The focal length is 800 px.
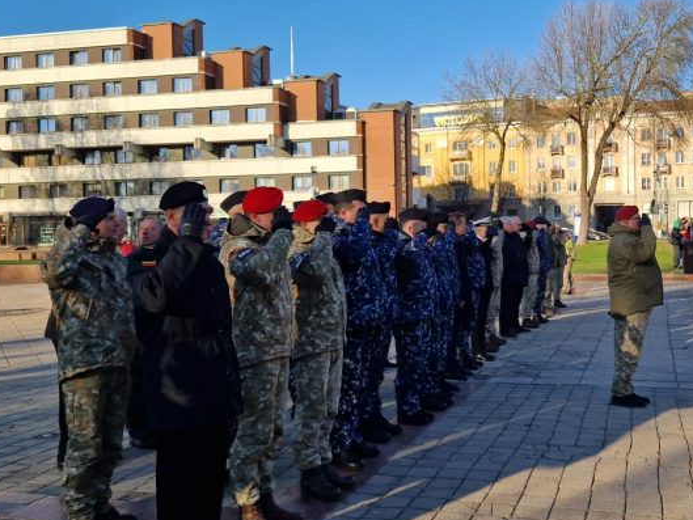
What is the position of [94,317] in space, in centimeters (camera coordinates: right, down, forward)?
(-139, 32, 462)

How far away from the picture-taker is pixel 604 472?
5.48 m

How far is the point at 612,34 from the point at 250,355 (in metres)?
41.2

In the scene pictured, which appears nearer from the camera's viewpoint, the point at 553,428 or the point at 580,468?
the point at 580,468

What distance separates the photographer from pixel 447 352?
888 centimetres

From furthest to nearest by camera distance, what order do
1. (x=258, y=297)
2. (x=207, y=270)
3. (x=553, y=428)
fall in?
1. (x=553, y=428)
2. (x=258, y=297)
3. (x=207, y=270)

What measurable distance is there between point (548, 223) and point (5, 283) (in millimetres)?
21548

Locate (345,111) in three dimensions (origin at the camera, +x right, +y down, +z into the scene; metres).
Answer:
(-0.03, -13.18, 71.34)

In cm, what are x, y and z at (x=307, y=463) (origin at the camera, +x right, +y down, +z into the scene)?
(-25, 131, 520)

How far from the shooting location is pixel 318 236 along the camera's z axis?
5.19 m

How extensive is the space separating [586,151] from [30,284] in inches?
1164

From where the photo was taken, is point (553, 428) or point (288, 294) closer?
point (288, 294)

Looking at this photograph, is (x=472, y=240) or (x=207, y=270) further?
(x=472, y=240)

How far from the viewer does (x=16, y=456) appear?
21.4 ft

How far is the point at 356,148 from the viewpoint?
6311cm

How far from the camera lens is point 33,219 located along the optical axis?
216ft

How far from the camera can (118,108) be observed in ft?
213

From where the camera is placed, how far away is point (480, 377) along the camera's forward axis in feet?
30.7

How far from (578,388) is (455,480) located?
3530 millimetres

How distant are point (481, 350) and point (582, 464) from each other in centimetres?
494

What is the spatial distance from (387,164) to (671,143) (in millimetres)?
22092

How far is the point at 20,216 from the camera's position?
67318mm

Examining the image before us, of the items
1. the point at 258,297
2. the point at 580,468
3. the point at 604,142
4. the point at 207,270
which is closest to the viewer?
the point at 207,270
